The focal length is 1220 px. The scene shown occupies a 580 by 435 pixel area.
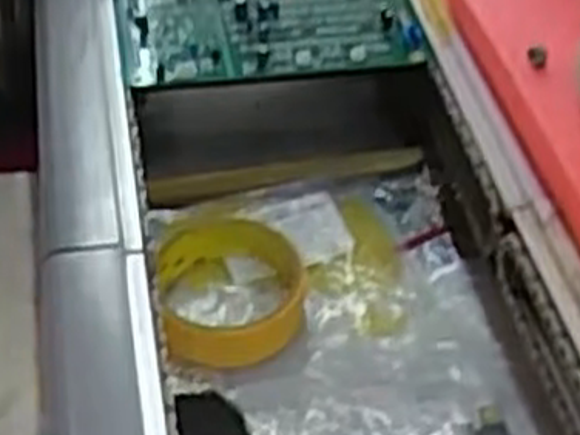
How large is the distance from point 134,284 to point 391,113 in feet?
0.93

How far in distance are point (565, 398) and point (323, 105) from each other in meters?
0.32

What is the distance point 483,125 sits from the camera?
0.66m

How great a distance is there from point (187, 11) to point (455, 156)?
0.612 feet

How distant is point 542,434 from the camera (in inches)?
24.19

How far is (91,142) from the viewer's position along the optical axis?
0.61 m

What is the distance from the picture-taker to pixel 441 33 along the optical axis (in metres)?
0.73

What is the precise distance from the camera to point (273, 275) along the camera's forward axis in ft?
2.26

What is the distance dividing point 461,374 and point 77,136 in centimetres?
23.4

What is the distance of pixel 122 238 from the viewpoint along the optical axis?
23.12 inches

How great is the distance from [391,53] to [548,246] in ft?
0.56

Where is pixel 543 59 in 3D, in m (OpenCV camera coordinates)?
(0.136, -0.085, 0.649)

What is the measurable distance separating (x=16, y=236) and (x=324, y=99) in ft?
0.83

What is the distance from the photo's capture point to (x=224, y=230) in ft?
2.24

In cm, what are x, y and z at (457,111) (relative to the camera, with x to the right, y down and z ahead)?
(9.5, -6.0, 68.7)

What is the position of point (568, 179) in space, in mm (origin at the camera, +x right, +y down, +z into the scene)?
(139, -19, 609)

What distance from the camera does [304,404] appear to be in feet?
2.06

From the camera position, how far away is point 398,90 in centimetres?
79.4
